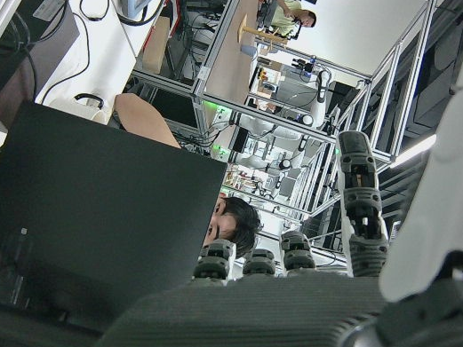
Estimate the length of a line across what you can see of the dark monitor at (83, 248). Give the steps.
Real size ≈ 27.0 cm
Opposite edges: (63, 313), (122, 130)
Apparent size = √((122 − 63)² + (313 − 130)²) = 192 px
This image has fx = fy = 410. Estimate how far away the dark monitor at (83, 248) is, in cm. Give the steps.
Distance from the camera = focal length × real size ÷ apparent size = 410 × 27.0 ÷ 192 = 57.7 cm
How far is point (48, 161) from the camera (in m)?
0.583
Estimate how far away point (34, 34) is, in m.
0.639
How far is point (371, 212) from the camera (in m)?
0.192
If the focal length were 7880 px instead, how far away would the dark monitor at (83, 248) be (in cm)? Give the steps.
Distance from the camera = focal length × real size ÷ apparent size = 7880 × 27.0 ÷ 192 = 1108.1 cm
